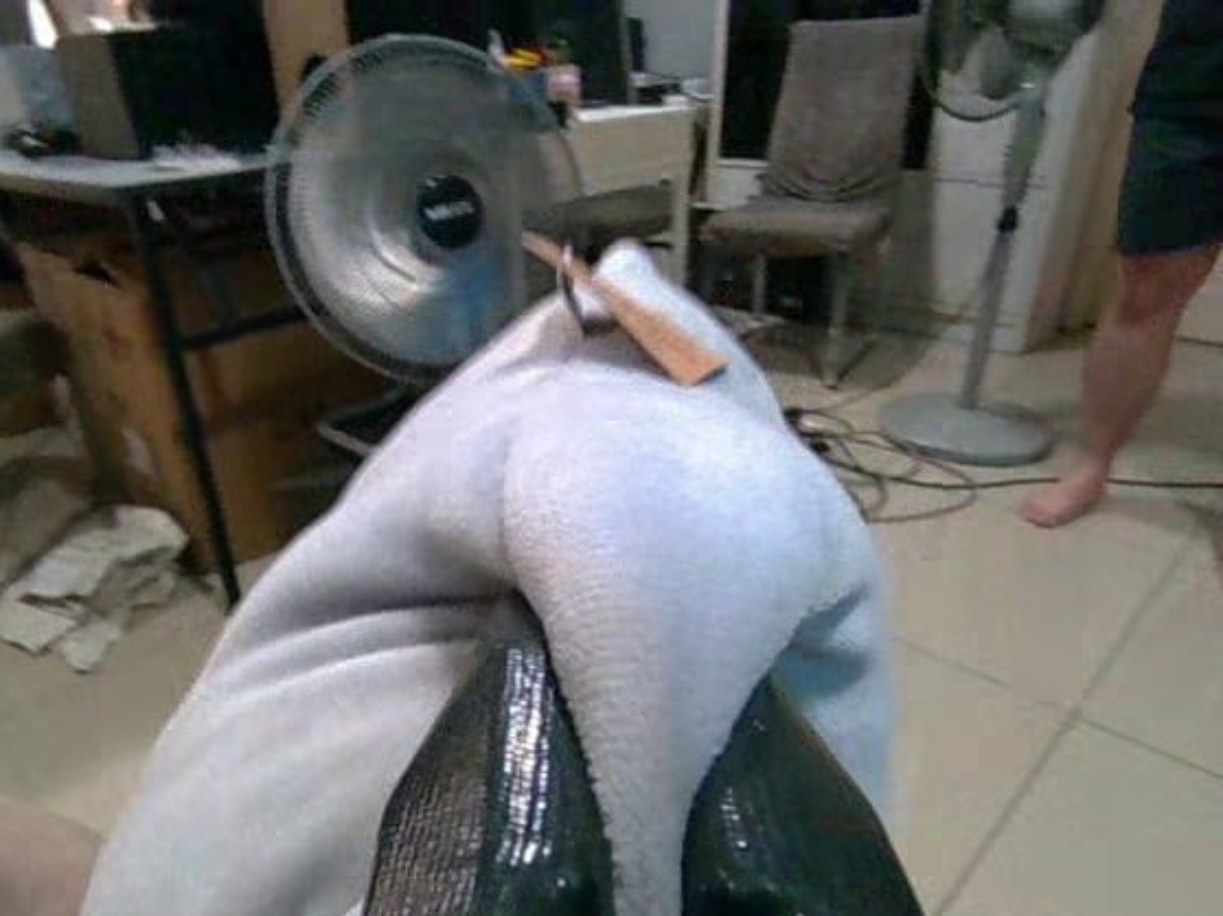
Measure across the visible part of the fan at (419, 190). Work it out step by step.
Physical size ≈ 40.6 cm
Opposite edges: (292, 292), (537, 97)
Size in pixels = √((537 − 292)² + (292 − 97)²) = 313 px
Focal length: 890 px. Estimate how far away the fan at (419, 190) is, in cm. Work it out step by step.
Depth = focal length × physical size ÷ size in pixels = 890 × 40.6 ÷ 313 = 115.4 cm
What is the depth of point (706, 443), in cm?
8.5
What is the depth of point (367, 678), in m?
0.108
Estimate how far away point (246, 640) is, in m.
0.124
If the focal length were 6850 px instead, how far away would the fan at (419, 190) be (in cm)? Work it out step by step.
Depth = focal length × physical size ÷ size in pixels = 6850 × 40.6 ÷ 313 = 888.5 cm
